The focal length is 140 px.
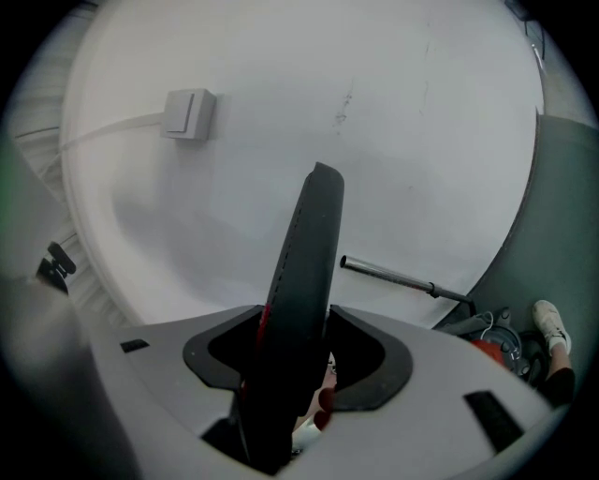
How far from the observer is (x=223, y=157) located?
23.3 cm

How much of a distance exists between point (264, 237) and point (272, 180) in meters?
0.13

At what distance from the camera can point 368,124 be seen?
0.20m

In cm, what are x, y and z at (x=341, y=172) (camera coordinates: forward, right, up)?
(24.4, 7.6, 12.6)

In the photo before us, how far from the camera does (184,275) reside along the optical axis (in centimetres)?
38.4

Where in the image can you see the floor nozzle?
(304, 282)

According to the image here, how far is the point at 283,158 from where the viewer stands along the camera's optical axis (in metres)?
0.24

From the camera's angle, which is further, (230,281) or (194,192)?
(230,281)

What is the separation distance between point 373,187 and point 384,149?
7.5 cm

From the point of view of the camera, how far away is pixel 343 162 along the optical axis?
9.28 inches

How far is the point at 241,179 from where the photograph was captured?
0.839 feet

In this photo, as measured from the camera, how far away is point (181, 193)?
0.27 m

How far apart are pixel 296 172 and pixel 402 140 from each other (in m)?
0.22

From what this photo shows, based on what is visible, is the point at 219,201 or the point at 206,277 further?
the point at 206,277

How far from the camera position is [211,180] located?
0.26 m

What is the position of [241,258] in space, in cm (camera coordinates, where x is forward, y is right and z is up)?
(34.7, -15.2, -4.8)

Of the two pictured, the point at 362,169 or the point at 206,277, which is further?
the point at 206,277

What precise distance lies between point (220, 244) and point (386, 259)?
1.403ft
